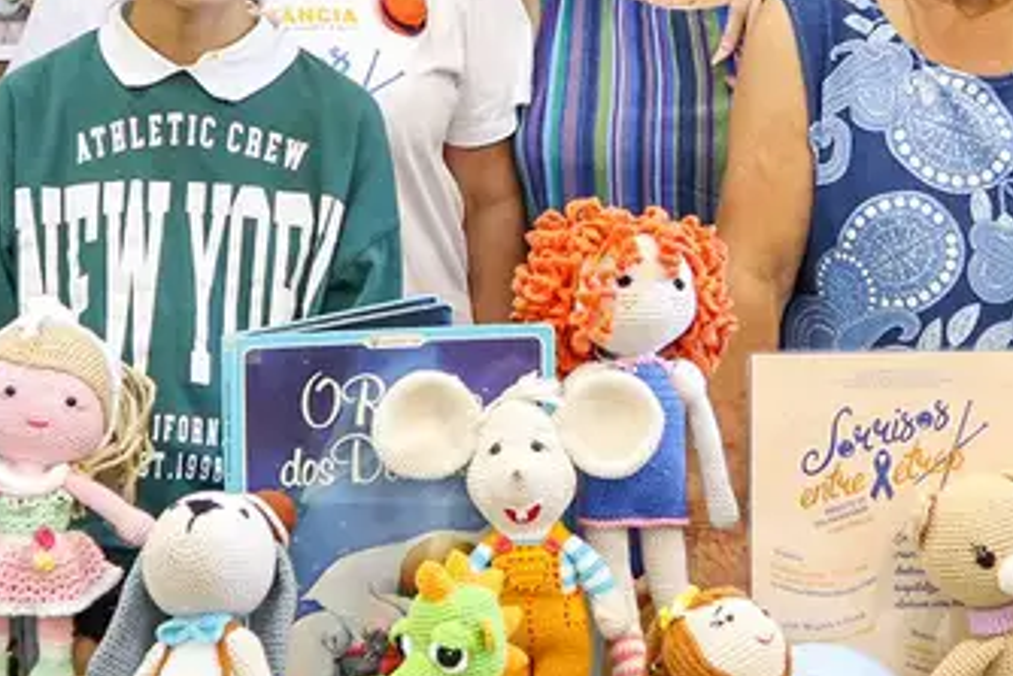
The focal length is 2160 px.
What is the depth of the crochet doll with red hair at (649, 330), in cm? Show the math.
Endpoints: (647, 209), (657, 615)
Real size: about 33.8 cm
Apparent size = sqrt((657 - 647)^2 + (615 - 209)^2) = 406 px
Depth = focal length * real size / apparent size = 2160 * 33.8 / 406 = 179.8 cm
